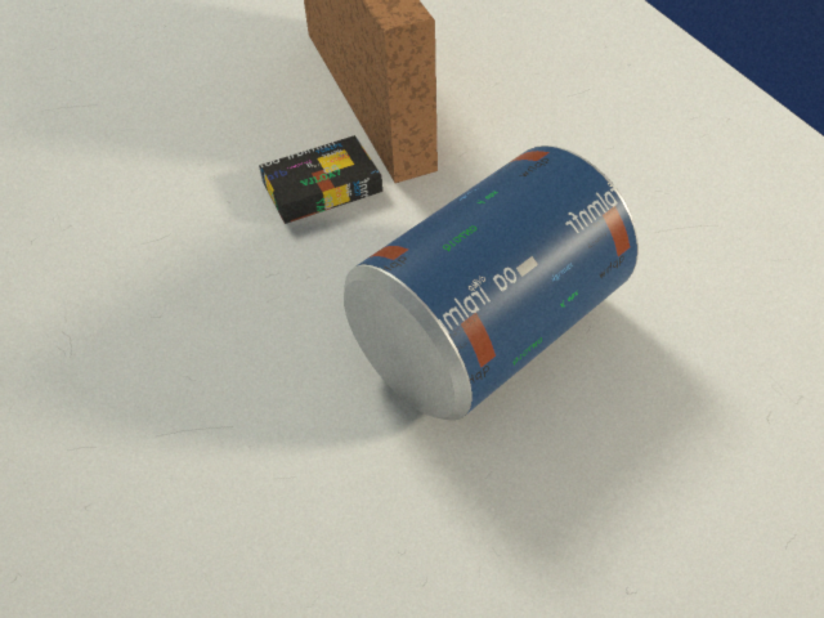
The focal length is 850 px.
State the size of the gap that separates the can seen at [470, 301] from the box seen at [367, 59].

~6.1cm.

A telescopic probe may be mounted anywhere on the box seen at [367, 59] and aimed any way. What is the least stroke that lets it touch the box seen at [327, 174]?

~0.8cm.

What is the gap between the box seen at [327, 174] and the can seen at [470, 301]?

~7.2cm.

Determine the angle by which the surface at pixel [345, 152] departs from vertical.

~90 deg.

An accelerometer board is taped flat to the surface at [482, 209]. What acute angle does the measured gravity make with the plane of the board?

~79 deg.

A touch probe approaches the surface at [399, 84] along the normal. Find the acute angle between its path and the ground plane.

~0 deg.

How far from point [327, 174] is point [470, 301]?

~16.3cm.

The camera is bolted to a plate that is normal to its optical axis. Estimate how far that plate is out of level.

~40 deg.

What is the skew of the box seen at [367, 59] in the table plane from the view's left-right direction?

~68 deg.

